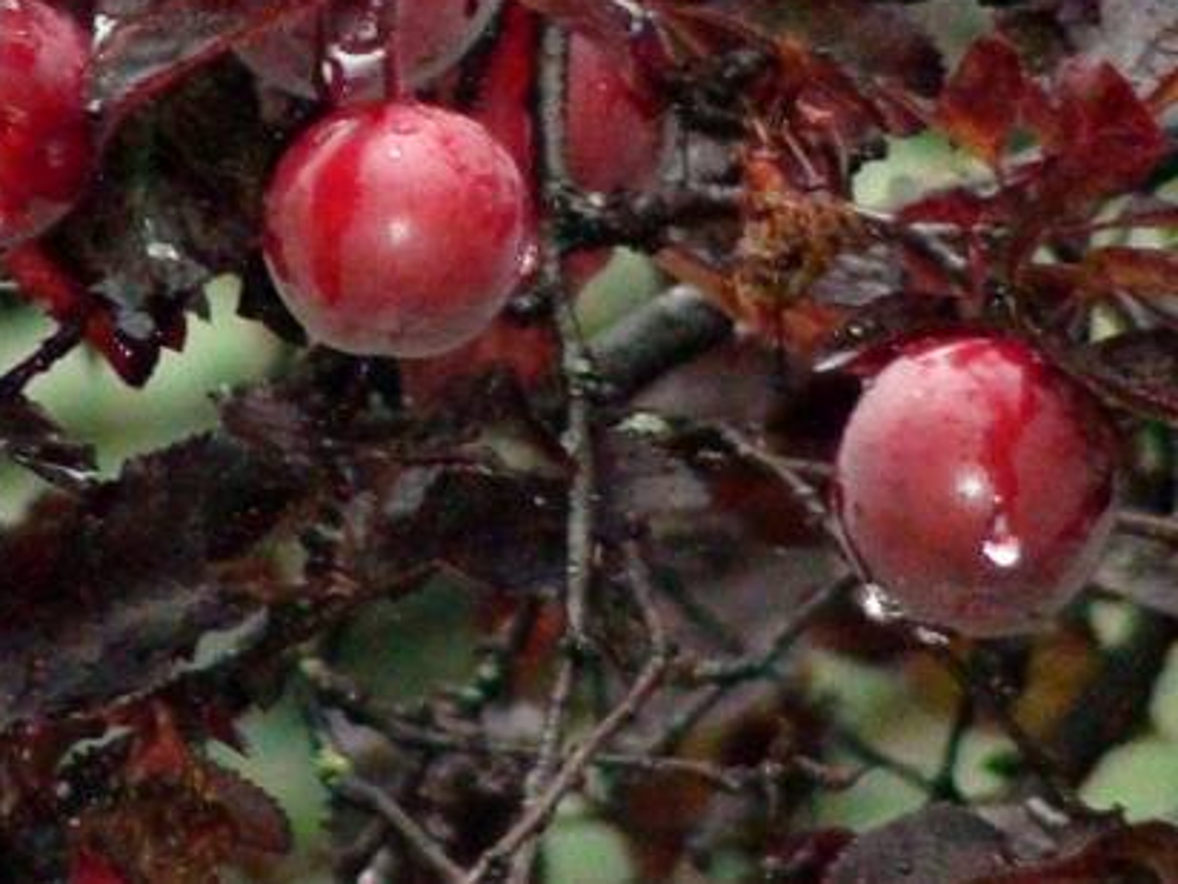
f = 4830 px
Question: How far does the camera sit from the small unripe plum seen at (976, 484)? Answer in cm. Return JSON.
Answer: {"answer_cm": 47.8}

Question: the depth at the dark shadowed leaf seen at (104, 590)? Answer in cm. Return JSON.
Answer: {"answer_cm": 50.2}

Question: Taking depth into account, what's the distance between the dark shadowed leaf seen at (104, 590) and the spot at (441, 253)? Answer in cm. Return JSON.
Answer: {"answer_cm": 6.1}

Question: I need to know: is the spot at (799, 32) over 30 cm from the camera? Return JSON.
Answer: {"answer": true}

